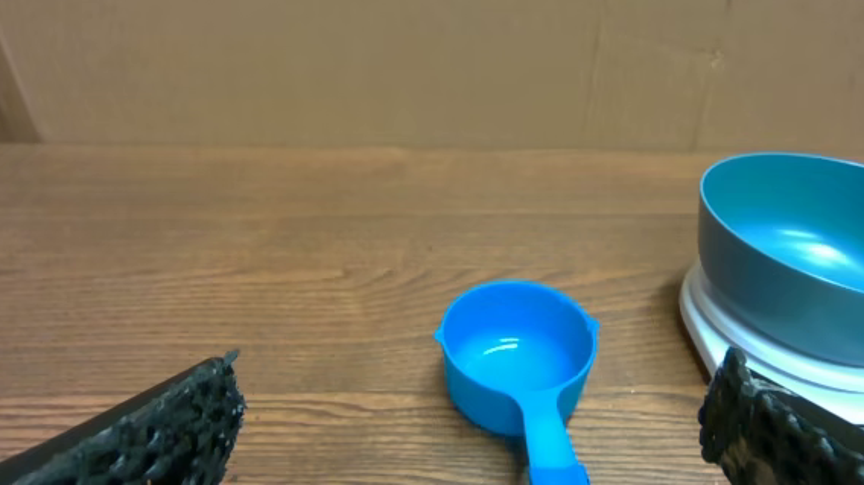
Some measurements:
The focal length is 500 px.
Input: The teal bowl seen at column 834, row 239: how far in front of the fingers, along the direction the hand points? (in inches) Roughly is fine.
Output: 10 inches
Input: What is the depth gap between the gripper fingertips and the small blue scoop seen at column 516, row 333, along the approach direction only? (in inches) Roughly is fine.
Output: 7 inches
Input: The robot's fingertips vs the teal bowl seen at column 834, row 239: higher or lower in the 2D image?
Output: lower
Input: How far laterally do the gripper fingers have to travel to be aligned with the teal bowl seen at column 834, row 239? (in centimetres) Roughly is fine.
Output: right by 26 centimetres
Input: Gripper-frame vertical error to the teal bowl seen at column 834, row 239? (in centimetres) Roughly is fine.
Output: down by 10 centimetres
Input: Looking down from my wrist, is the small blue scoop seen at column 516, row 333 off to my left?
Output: no
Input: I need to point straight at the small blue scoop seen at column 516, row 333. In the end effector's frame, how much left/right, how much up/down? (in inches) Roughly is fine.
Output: right by 1 inch, down by 5 inches
